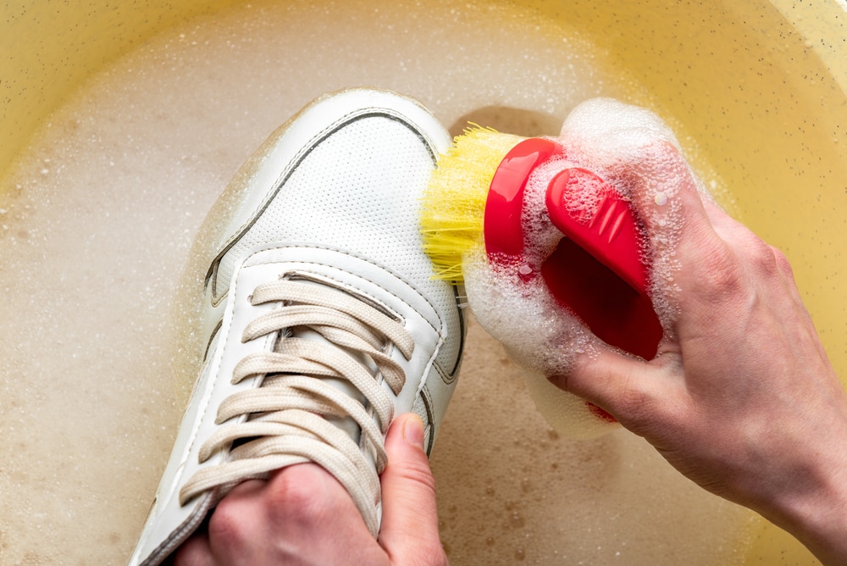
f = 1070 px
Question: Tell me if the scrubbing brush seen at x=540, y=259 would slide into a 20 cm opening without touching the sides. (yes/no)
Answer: yes

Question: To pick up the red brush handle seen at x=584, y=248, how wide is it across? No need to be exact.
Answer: ~5 cm

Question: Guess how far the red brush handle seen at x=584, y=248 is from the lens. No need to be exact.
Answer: ~39 cm

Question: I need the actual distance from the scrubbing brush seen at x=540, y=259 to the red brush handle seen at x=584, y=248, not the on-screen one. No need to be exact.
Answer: ~2 cm

